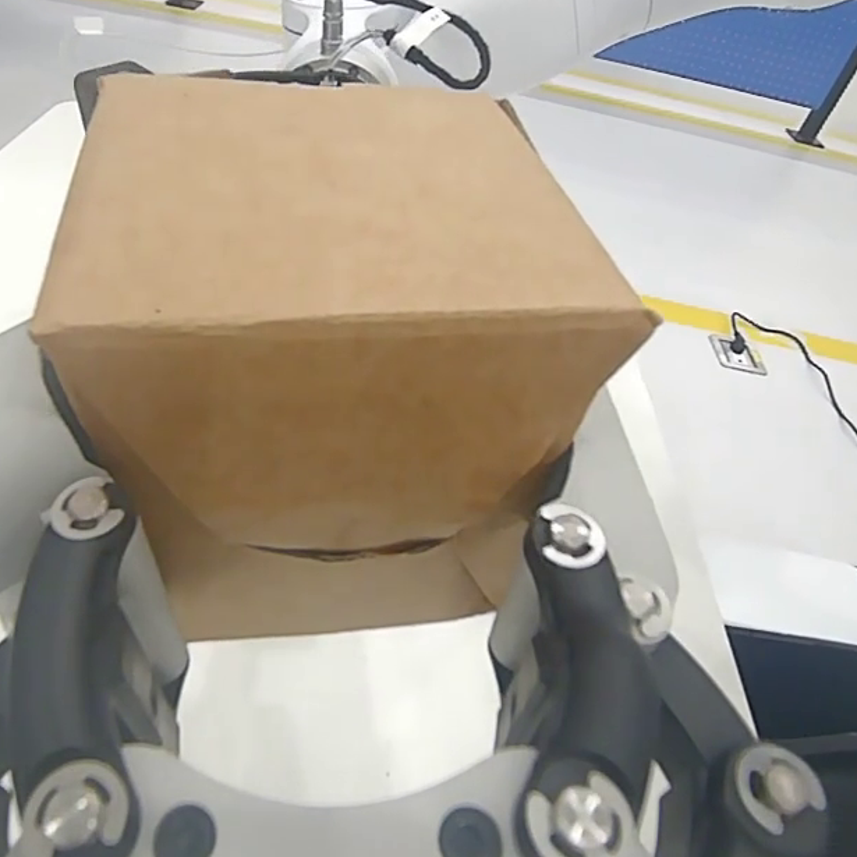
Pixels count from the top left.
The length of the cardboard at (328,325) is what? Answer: About 10.2 cm.
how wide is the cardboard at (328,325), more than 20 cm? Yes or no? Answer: No.
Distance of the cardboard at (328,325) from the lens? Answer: About 7.9 cm.
